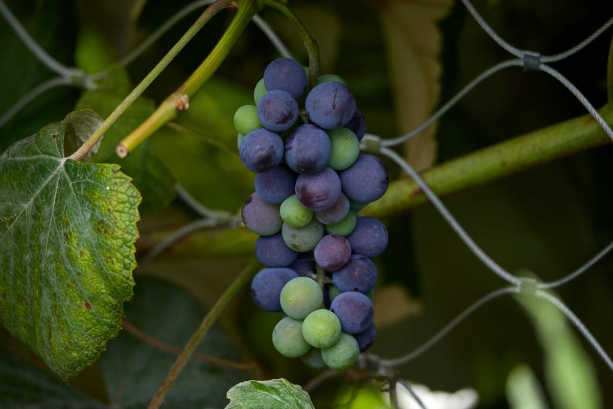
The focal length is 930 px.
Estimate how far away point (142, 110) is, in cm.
39.3
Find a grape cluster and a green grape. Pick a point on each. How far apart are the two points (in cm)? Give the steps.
Grape cluster: pixel (312, 212), depth ≈ 30.4 cm
Green grape: pixel (301, 297), depth ≈ 29.9 cm
Gap in the image plane ≈ 2.8 cm
Depth gap = 30.4 − 29.9 = 0.5 cm
Distance = √(gap in the image plane² + depth gap²) = √(2.8² + 0.5²) = 2.8 cm
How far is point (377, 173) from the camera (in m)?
0.297
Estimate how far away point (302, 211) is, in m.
0.297
